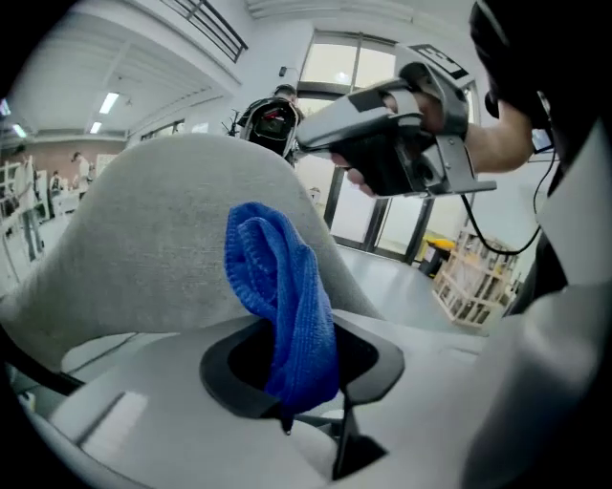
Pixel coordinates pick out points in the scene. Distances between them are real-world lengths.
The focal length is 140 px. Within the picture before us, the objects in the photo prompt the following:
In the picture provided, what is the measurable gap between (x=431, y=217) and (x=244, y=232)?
2956mm

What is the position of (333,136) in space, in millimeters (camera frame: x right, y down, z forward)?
(26, -95, 108)

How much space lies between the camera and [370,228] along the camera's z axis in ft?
7.254

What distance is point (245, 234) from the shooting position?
90 millimetres

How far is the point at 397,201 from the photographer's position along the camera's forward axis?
2041 millimetres

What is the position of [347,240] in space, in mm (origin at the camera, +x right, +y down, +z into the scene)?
(733, -61, 2367)

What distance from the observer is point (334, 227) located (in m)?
2.377

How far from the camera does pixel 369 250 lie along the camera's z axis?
2299 mm

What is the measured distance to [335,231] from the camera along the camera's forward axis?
7.834ft

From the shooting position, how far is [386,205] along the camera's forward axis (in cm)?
206.0

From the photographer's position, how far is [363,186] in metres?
0.149

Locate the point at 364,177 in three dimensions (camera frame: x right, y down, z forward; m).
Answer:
(0.066, -0.072, 0.141)

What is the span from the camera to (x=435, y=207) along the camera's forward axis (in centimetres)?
192.1
